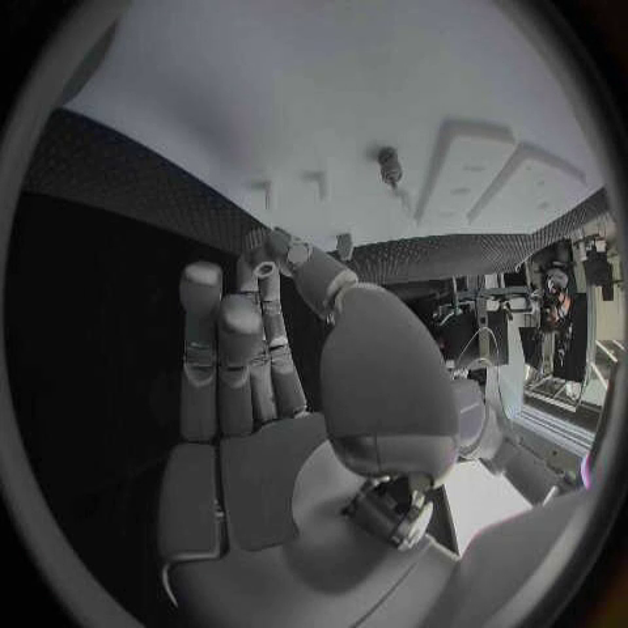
depth reading for the spot at pixel (306, 161): 10.0 cm
spatial distance the spot at pixel (351, 242) to the spot at pixel (420, 148): 12.4 cm
range to the spot at pixel (372, 160): 9.7 cm
the spot at pixel (251, 140) camera range: 8.0 cm
spatial distance the spot at pixel (251, 140) to the spot at pixel (372, 160): 7.7 cm
distance camera to the spot at pixel (253, 198): 13.0 cm
greater camera distance (the spot at pixel (330, 179), the spot at pixel (351, 242)): the spot at pixel (351, 242)
